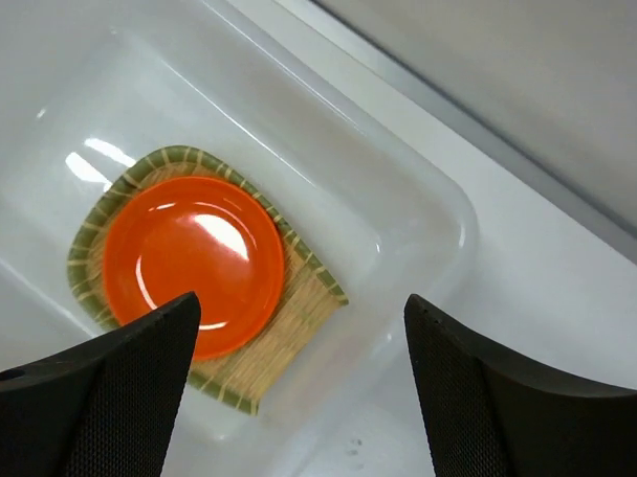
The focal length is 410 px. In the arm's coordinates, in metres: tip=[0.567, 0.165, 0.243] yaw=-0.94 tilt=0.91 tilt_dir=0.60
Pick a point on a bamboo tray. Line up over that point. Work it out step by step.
Bamboo tray: pixel (298, 315)
Spot straight below the gripper: (304, 279)
Gap right in the picture ≈ -0.005 m
Gap up in the picture ≈ -0.029 m
Picture right, in the arm's axes = (cos(yaw), sin(yaw)) = (cos(-0.94), sin(-0.94)) = (0.590, -0.808)
Picture up, in the arm's axes = (-sin(yaw), cos(yaw)) = (0.808, 0.590)
Move = gap right × picture right + gap up × picture up = -0.005 × (0.590, -0.808) + (-0.029) × (0.808, 0.590) = (-0.026, -0.013) m
New position = tip + move = (0.567, 0.165) + (-0.026, -0.013) = (0.541, 0.152) m
Length of the move = √((-0.026)² + (-0.013)²) = 0.029 m
Already lined up (within 0.02 m)? 0.029 ≥ 0.02, so no
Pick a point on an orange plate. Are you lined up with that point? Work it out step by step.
Orange plate: pixel (193, 260)
Spot straight below the gripper: (304, 279)
Gap right in the picture ≈ -0.093 m
Gap up in the picture ≈ 0.016 m
Picture right, in the arm's axes = (cos(yaw), sin(yaw)) = (cos(-0.94), sin(-0.94)) = (0.590, -0.808)
Picture up, in the arm's axes = (-sin(yaw), cos(yaw)) = (0.808, 0.590)
Move = gap right × picture right + gap up × picture up = -0.093 × (0.590, -0.808) + 0.016 × (0.808, 0.590) = (-0.042, 0.085) m
New position = tip + move = (0.567, 0.165) + (-0.042, 0.085) = (0.525, 0.250) m
Length of the move = √((-0.042)² + 0.085²) = 0.095 m
Lined up (within 0.02 m)? 0.095 ≥ 0.02, so no
